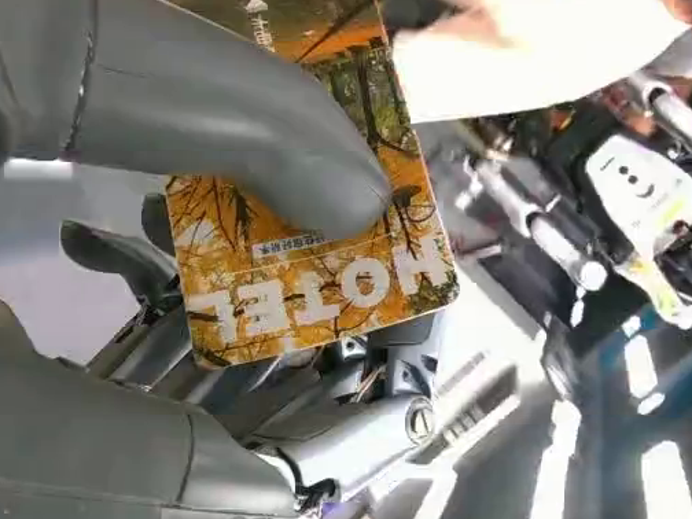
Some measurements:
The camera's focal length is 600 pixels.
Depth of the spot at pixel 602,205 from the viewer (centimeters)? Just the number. 188.1
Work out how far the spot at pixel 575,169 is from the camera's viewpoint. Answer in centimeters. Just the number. 190.0
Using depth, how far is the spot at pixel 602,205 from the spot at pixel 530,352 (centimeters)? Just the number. 605.1
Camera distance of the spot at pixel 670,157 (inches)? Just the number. 76.3
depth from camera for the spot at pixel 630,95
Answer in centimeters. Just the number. 199.4
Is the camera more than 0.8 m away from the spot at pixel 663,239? yes
